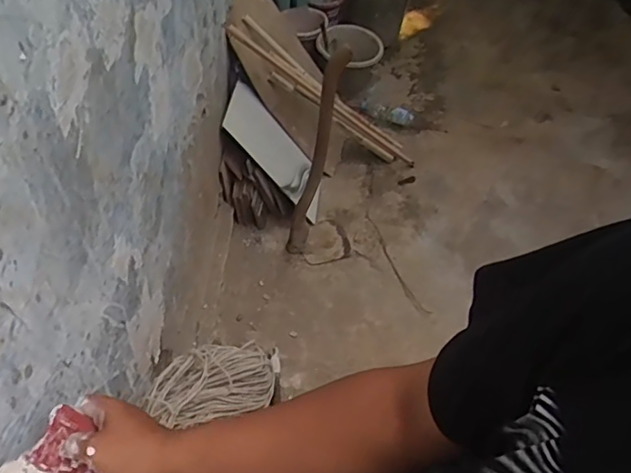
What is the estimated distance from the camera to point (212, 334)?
161.8 centimetres

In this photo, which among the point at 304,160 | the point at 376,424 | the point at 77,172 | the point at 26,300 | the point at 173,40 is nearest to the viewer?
the point at 376,424

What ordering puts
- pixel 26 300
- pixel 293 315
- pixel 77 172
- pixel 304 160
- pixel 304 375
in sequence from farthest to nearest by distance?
pixel 304 160 → pixel 293 315 → pixel 304 375 → pixel 77 172 → pixel 26 300

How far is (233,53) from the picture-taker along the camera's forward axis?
69.53 inches

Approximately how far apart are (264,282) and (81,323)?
44.35 inches

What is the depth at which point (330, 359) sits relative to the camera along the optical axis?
5.557ft

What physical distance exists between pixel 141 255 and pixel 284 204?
3.360 feet

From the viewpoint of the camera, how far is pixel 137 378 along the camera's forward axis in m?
0.986

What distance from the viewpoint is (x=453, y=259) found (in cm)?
204.4

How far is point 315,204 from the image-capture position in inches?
82.55

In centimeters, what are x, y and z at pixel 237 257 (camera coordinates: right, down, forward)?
(-27.1, 7.1, 185.0)

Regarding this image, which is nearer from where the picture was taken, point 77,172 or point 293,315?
point 77,172

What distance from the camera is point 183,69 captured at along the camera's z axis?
1215 mm

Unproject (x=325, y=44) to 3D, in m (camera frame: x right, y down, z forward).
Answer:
(0.052, -0.957, 2.647)

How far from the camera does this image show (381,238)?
2046 mm

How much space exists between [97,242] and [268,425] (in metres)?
0.437

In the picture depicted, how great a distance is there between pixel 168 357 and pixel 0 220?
749mm

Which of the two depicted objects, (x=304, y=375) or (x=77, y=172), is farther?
(x=304, y=375)

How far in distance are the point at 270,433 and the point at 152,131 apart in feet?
2.324

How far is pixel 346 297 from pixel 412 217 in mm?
503

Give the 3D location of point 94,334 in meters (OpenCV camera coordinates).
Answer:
(-0.321, 0.143, 0.773)

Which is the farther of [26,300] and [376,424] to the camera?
[26,300]

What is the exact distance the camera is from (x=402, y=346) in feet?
5.789
